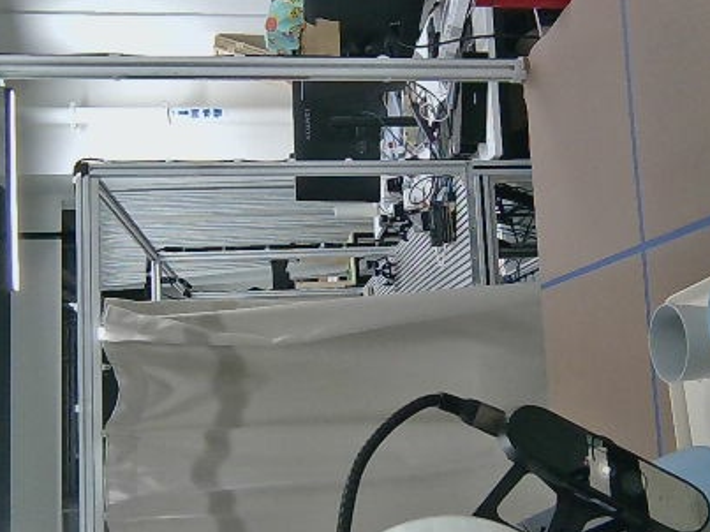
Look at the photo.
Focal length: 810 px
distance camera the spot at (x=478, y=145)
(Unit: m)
2.12 m
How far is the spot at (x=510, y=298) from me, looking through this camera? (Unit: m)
1.89 m
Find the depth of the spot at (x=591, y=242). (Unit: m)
1.16 m
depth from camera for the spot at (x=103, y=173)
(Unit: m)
2.02 m
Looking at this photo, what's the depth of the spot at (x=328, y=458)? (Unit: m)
1.85 m
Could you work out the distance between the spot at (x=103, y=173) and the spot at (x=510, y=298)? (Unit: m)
1.03 m
